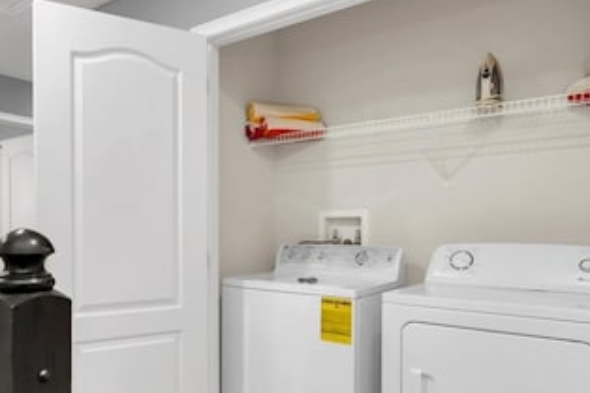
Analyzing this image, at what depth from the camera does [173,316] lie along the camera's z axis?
221 cm

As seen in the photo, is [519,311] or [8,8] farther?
[8,8]

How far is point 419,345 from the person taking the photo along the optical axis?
81.6 inches

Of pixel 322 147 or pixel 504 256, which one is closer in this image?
pixel 504 256

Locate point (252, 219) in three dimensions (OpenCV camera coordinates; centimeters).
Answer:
(-26, 13, 300)

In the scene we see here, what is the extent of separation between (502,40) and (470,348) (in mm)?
1461

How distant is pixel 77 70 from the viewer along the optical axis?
78.6 inches

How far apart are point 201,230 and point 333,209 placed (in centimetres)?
95

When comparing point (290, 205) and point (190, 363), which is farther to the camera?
point (290, 205)

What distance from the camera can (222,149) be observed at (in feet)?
9.16

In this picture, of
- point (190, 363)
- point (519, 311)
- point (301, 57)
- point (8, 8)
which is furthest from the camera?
point (301, 57)

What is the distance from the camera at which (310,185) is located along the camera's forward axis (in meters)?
3.12

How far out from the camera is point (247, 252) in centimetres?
294

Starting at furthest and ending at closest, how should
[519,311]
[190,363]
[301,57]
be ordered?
1. [301,57]
2. [190,363]
3. [519,311]

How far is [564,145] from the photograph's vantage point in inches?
101

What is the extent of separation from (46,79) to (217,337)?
4.52ft

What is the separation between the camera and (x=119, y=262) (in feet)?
6.74

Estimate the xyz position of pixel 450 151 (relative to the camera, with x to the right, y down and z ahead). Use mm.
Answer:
(699, -202, 2802)

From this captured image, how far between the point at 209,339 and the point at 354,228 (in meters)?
1.05

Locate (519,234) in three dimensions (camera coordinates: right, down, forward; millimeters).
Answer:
(948, 182, 2623)

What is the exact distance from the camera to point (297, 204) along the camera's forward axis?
3.15m

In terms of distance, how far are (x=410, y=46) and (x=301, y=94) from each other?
634mm

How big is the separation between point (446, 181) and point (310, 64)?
1030 millimetres
